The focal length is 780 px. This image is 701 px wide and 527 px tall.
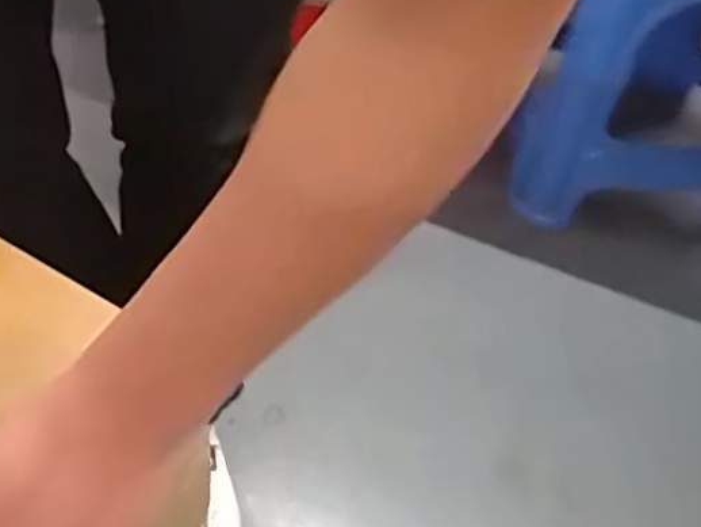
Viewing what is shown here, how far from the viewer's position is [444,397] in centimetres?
97.9

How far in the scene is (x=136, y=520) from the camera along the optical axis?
337mm

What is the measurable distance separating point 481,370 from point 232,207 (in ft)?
2.423

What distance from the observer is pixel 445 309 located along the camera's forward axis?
1025mm

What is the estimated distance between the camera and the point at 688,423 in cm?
106.7

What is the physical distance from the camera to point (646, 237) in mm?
1627

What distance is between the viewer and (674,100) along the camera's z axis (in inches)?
61.50

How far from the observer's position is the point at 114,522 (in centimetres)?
32.7

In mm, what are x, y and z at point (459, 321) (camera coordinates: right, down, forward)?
(137, 73, 1026)

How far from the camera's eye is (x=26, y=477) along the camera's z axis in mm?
314

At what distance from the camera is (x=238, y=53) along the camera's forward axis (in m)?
0.549

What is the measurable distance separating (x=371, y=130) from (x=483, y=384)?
0.766 metres

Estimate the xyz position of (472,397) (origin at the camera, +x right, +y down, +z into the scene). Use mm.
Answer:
(148, 163, 992)

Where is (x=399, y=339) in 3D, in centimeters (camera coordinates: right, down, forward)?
(5.8, 9.2, 98.2)
